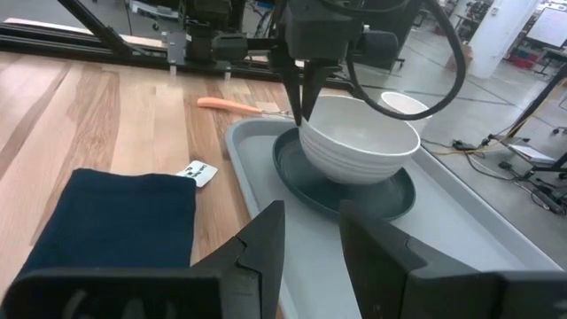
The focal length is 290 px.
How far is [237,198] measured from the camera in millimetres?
337

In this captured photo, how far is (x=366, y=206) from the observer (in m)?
0.364

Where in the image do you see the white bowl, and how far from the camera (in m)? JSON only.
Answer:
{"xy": [360, 141], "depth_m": 0.405}

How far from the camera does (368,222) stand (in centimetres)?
8.4

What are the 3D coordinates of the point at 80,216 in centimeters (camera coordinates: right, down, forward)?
(-18.5, 5.0, 26.1)

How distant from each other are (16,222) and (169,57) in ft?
1.318

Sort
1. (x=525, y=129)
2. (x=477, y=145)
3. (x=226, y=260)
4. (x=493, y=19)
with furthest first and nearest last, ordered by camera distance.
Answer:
(x=493, y=19)
(x=525, y=129)
(x=477, y=145)
(x=226, y=260)

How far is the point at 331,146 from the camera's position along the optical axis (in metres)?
0.309

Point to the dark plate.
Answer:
(345, 189)

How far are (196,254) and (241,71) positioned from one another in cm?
45.1

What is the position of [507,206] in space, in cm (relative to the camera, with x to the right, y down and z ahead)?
(166.7, 32.9, 214.1)

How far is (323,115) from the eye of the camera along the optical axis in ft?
1.324

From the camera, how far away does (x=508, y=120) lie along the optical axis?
3.802m

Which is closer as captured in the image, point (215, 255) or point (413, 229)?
point (215, 255)

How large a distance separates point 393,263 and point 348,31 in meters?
0.224

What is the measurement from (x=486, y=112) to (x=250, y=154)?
14.624 ft

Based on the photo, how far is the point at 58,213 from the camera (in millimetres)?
257

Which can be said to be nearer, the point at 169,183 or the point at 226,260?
the point at 226,260

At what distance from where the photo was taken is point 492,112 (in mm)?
3894
